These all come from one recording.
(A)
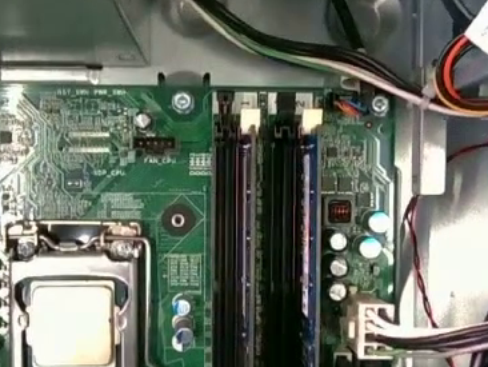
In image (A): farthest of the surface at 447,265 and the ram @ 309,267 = The surface at 447,265
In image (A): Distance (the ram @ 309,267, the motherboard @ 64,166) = 96 mm
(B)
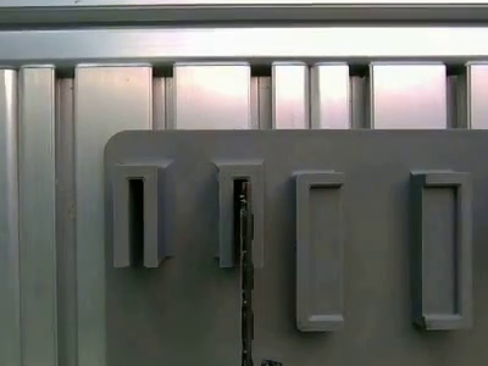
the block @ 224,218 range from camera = 168 mm
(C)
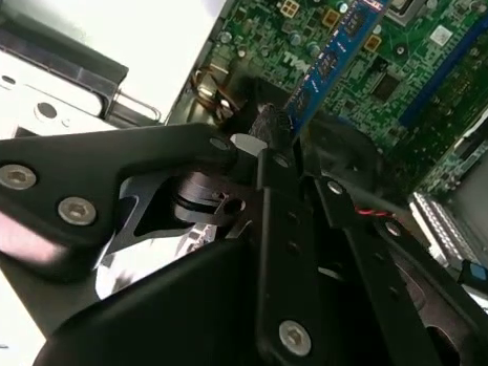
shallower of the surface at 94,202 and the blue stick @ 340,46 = The surface at 94,202
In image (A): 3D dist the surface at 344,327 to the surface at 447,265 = 58 mm
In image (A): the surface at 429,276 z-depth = 213 mm
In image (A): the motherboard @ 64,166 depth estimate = 193 mm
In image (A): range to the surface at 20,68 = 198 mm
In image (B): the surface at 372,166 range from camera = 192 mm
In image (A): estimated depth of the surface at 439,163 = 206 mm
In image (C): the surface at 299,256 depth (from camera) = 85 mm
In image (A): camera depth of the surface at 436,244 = 214 mm
